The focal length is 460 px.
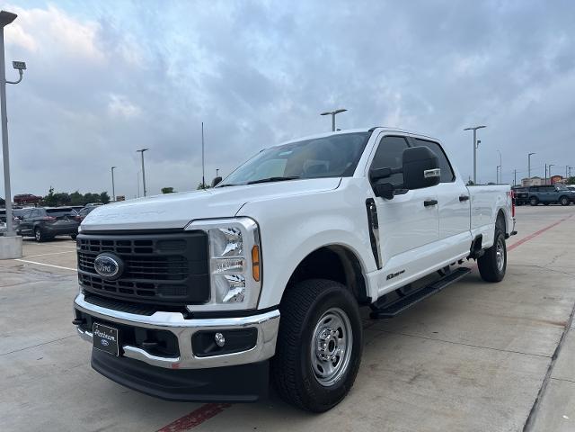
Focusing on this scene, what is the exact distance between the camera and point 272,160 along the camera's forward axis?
454cm

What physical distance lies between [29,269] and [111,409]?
28.6 ft

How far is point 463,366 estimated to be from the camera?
3.77 meters

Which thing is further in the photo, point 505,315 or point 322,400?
point 505,315

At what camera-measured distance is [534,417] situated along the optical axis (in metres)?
2.93

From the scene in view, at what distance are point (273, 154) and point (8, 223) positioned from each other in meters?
12.1

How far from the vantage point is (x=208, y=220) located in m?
2.63

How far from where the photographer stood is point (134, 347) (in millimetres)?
2770

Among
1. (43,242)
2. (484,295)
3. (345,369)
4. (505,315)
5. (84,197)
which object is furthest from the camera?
(84,197)

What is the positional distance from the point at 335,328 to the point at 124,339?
54.1 inches

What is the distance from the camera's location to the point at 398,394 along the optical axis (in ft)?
10.9

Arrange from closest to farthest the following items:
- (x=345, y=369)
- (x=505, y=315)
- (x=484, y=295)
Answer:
(x=345, y=369) < (x=505, y=315) < (x=484, y=295)

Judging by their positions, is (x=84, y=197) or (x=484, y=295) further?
(x=84, y=197)

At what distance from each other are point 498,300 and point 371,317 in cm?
294

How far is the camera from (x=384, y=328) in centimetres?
484

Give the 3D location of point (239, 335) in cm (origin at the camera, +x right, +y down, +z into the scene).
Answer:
(-26, 66, 255)

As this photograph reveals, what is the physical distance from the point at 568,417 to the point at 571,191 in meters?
39.4

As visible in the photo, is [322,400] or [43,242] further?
[43,242]

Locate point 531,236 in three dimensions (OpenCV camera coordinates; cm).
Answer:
(713, 59, 1353)

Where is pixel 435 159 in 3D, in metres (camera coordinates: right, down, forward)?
(1.13, -0.43, 3.53)

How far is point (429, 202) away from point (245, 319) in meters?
2.56

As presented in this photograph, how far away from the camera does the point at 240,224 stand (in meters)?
2.56

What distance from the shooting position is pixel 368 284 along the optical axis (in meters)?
3.49
